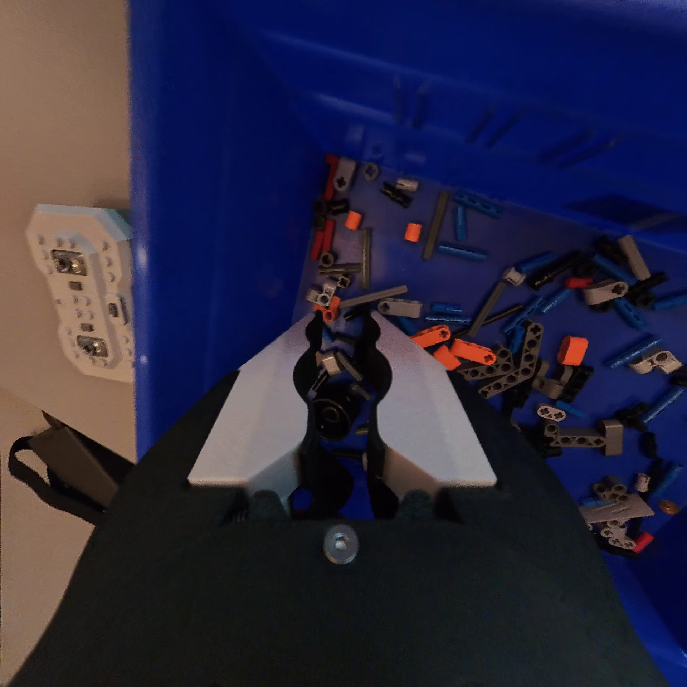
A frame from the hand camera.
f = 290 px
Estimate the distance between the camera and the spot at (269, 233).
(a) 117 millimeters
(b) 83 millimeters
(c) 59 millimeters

a

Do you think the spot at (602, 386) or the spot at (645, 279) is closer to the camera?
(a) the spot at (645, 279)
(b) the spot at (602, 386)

a

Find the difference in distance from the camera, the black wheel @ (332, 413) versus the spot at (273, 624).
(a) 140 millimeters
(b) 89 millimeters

a

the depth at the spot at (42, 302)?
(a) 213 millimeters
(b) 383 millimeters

a

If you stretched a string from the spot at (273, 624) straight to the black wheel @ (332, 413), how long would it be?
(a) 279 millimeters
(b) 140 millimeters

b

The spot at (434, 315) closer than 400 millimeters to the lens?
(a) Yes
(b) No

a

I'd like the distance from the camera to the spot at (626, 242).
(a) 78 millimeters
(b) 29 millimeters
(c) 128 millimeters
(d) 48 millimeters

c

